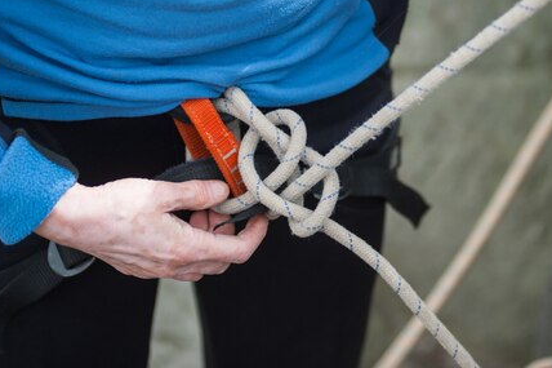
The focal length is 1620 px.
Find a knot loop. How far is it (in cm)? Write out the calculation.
Location: (283, 171)
Endpoints: (232, 88), (317, 231)
Span in the image = √((317 − 232)² + (231 − 88)²) = 166 px
Real span ≈ 10.5 cm
Depth = focal length × real span / span in the image = 1620 × 10.5 / 166 = 102.5 cm
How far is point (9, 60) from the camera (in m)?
0.98
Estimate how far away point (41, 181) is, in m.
0.95
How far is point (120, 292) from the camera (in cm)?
108.6
